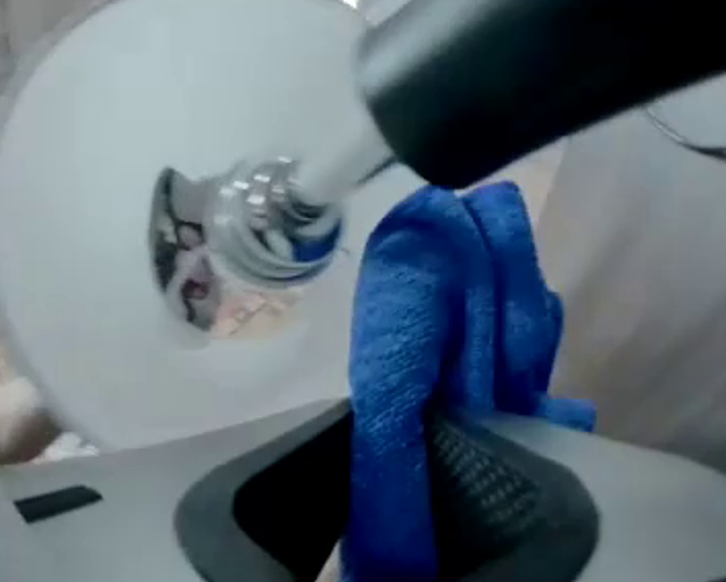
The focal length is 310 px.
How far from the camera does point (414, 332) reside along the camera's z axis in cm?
10.0

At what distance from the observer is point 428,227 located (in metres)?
0.106

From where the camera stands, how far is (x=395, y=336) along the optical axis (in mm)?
101

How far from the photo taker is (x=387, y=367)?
0.101 m

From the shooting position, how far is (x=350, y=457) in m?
0.102
